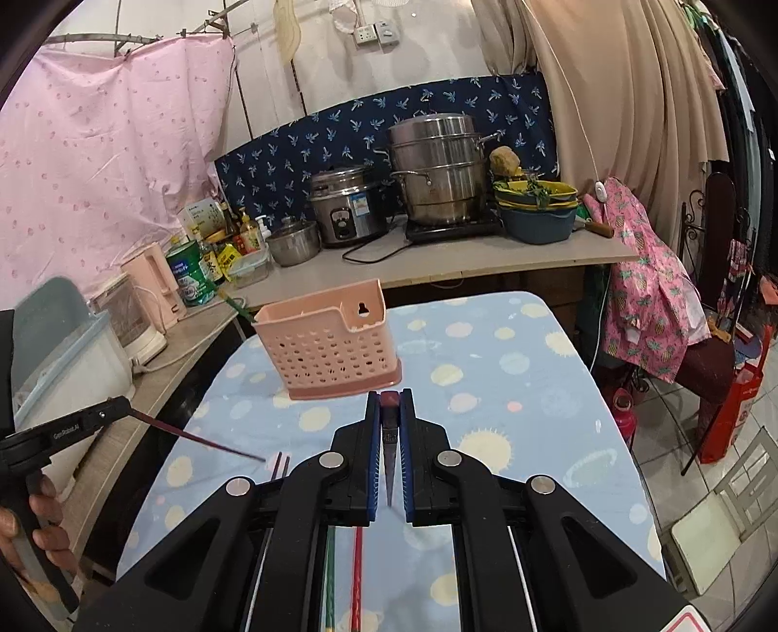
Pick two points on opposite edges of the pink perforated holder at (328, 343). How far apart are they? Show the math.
Real span: about 16.0 cm
Edges: (314, 293), (340, 396)
Span in the image = sqrt((340 - 314)^2 + (396 - 293)^2) = 106 px
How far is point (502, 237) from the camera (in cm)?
79.9
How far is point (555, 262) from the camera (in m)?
0.618
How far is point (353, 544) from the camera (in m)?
0.249
